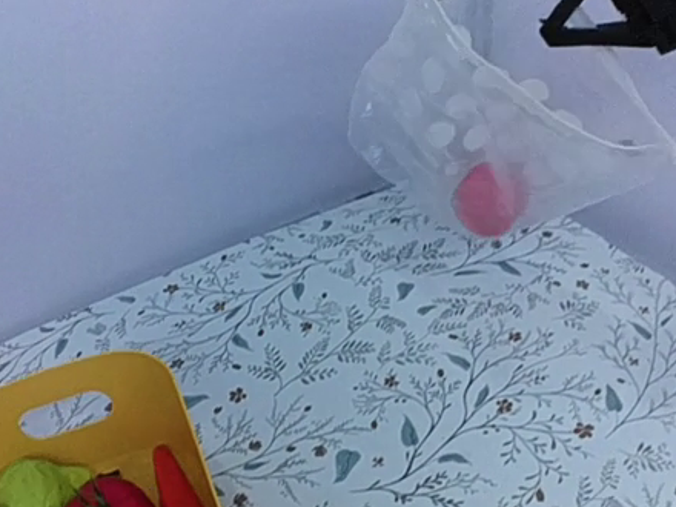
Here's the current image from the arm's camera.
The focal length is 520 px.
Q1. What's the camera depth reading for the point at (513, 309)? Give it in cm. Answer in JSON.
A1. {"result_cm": 53}

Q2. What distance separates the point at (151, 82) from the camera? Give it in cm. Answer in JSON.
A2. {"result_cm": 53}

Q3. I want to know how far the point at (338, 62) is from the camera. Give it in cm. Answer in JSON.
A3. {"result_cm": 65}

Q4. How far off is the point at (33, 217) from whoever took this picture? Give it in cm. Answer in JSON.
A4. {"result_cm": 52}

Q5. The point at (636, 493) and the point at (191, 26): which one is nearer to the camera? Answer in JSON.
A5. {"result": "point at (636, 493)"}

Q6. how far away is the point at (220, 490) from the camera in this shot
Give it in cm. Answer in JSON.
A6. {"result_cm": 38}

